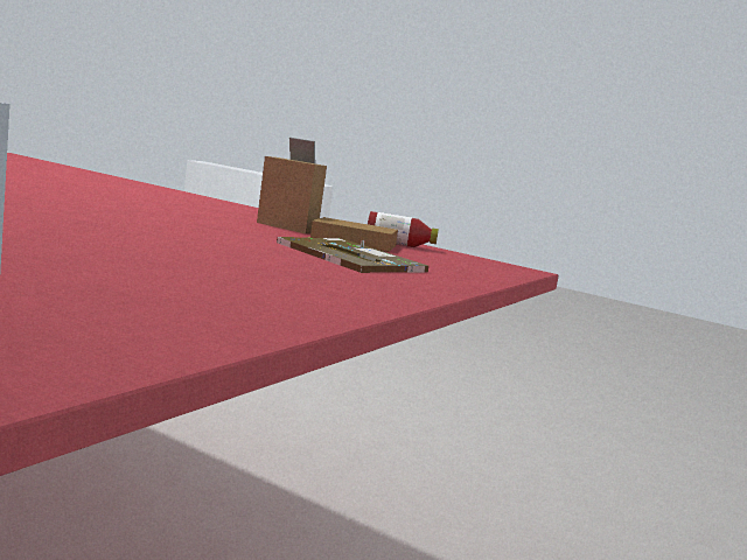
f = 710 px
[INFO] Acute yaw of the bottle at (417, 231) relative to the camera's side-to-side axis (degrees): 6°
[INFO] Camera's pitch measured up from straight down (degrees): 80°
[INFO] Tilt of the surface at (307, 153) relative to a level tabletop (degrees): 73°
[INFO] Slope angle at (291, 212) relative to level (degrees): 90°
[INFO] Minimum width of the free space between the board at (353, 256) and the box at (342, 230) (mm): 9mm
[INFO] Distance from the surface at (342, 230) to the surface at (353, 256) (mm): 193mm
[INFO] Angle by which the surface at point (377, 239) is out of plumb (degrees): 0°
